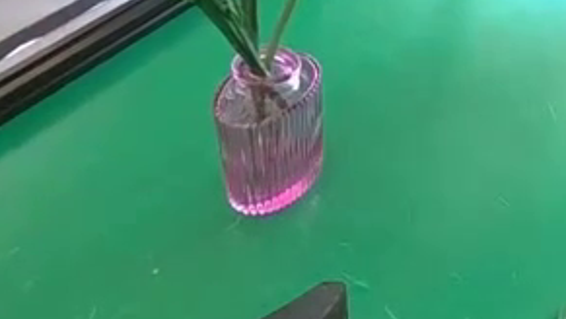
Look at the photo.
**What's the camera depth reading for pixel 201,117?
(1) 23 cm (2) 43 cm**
2

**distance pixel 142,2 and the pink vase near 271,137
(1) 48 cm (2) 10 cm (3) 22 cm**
3

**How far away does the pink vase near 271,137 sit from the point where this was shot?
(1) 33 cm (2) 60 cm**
1

